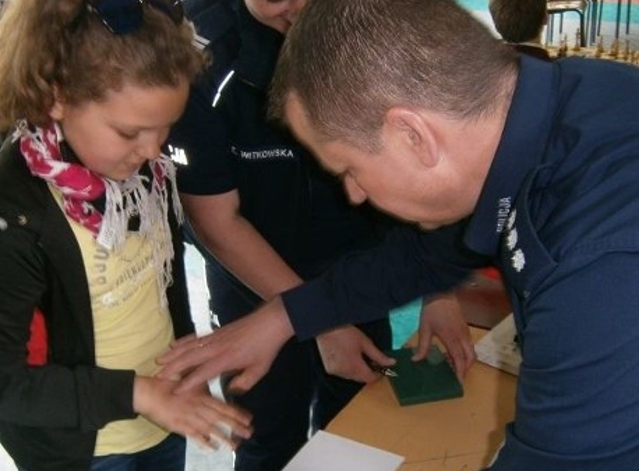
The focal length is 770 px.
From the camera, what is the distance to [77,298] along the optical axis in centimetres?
130

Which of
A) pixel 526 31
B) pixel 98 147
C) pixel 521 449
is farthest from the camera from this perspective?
pixel 526 31

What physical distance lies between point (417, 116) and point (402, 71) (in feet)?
0.18

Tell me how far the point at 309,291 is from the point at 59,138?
1.88 feet

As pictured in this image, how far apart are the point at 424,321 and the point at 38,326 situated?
2.67ft

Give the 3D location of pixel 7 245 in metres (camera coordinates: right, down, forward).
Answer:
(-0.48, 0.02, 1.19)

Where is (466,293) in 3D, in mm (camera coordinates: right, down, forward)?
(430, 169, 2236)

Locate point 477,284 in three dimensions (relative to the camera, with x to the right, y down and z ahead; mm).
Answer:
(457, 143, 2210)

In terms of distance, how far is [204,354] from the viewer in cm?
147

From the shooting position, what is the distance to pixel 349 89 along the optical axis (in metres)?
0.89

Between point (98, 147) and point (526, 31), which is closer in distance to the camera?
point (98, 147)

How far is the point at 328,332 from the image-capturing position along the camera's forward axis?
67.2 inches

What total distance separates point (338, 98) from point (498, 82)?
0.65ft

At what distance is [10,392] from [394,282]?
0.74 m

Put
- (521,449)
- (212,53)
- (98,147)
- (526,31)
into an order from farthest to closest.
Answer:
(526,31) → (212,53) → (98,147) → (521,449)

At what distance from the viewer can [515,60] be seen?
37.9 inches

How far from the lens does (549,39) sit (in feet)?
24.3

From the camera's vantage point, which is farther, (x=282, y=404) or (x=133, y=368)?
(x=282, y=404)

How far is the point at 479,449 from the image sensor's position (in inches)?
55.9

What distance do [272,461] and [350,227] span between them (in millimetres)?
627

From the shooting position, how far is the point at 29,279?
1224 millimetres

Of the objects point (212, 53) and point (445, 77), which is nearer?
point (445, 77)

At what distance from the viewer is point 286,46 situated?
39.1 inches
